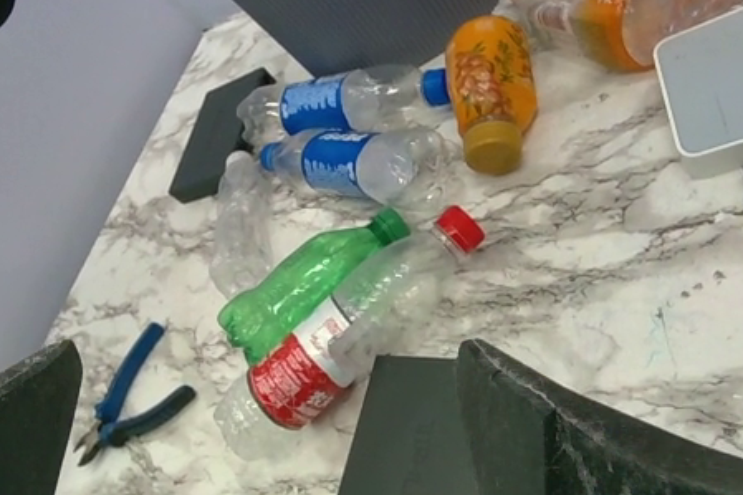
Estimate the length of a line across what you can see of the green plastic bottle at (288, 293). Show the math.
True size ~ 15.7 cm
Endpoints: (230, 343), (388, 209)
Apparent size = sqrt((388 - 230)**2 + (343 - 209)**2) = 207 px
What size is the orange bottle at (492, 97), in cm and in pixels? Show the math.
True size ~ 12.1 cm
Endpoints: (480, 16), (504, 172)
Apparent size = sqrt((504 - 480)**2 + (172 - 16)**2) = 158 px
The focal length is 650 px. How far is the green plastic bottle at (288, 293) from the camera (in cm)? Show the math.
Depth = focal length * true size / apparent size = 650 * 15.7 / 207 = 49.3 cm
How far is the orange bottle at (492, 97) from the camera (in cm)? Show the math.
Depth = focal length * true size / apparent size = 650 * 12.1 / 158 = 49.8 cm
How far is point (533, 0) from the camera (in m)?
0.478
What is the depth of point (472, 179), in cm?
49.5
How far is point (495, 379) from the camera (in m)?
0.120
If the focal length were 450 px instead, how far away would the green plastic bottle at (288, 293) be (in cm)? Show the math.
Depth = focal length * true size / apparent size = 450 * 15.7 / 207 = 34.1 cm
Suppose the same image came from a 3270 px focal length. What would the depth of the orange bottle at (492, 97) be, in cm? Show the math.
Depth = focal length * true size / apparent size = 3270 * 12.1 / 158 = 250.4 cm
